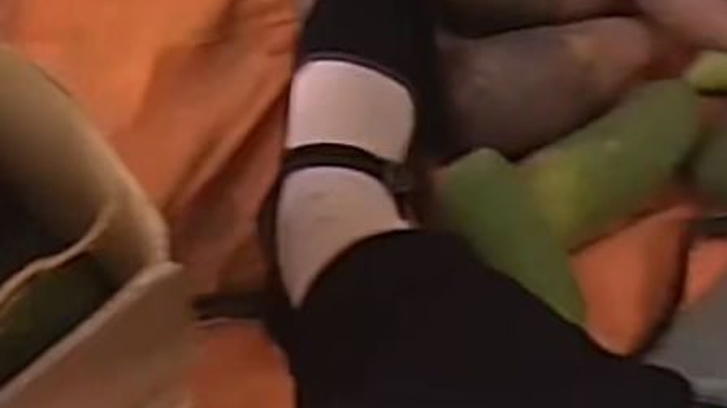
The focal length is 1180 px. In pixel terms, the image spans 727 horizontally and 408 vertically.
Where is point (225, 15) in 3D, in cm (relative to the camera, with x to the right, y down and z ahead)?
(-9.5, -13.0, 79.9)

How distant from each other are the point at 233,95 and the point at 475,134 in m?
0.162

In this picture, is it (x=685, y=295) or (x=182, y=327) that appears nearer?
(x=182, y=327)

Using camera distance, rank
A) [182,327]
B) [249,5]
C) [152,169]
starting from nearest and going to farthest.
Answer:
[182,327], [152,169], [249,5]

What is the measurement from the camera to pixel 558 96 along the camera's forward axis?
0.737 metres

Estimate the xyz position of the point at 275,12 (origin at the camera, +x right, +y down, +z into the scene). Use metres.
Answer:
(-0.060, -0.132, 0.800)

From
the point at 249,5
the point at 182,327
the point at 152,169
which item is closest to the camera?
the point at 182,327

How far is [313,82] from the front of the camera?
673 millimetres

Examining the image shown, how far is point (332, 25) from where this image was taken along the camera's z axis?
695mm

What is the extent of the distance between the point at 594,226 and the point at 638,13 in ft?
0.510

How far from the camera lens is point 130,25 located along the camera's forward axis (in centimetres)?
78.6

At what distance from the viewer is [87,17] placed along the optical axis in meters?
0.784

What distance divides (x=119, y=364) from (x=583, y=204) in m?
0.418

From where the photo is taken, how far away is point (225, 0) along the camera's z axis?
80.6cm

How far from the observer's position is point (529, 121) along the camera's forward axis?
2.402ft

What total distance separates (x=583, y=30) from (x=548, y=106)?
0.187 ft

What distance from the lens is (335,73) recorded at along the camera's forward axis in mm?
670

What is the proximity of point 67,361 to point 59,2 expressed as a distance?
494 mm

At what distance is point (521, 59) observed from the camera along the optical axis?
72.7cm

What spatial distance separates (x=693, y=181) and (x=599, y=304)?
10.5 cm

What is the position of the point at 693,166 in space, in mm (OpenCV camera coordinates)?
(213, -25, 771)
